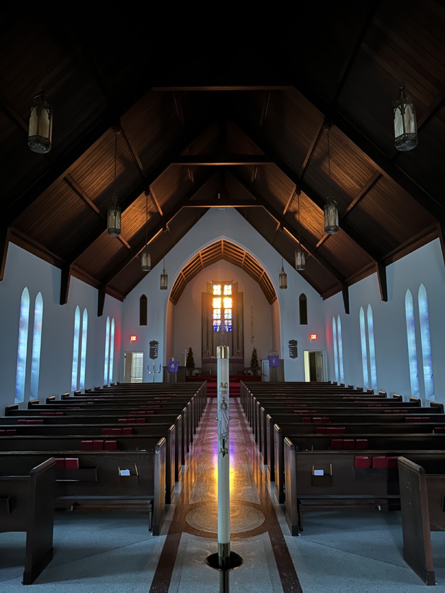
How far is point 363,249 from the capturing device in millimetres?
9680

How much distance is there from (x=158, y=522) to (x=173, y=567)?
0.58 meters

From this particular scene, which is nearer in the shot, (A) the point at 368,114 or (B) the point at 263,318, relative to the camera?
(A) the point at 368,114

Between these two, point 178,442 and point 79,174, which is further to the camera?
point 79,174

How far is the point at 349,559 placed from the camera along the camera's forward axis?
283cm

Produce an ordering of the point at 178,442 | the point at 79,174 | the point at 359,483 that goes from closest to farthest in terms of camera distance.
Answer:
the point at 359,483
the point at 178,442
the point at 79,174

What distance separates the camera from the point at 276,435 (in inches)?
169

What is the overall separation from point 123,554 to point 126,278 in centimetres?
1196

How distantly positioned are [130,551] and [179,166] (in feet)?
31.8

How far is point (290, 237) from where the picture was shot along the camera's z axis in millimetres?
13430

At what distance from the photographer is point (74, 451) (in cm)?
338

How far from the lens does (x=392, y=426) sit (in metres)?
4.54

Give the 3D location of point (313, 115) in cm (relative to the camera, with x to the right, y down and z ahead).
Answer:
(162, -323, 736)

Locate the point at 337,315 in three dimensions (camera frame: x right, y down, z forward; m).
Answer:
(3.86, 0.63, 13.83)

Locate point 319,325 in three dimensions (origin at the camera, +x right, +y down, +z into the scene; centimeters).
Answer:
(366, 111, 1557)

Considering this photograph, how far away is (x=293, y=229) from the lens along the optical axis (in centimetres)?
1228

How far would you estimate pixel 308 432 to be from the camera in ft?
15.2

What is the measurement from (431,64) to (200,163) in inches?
219

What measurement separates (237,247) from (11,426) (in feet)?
42.6

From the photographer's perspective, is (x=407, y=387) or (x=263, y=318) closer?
(x=407, y=387)

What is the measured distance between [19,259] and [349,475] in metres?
6.70

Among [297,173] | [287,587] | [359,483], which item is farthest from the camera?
[297,173]

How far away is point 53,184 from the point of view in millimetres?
7113
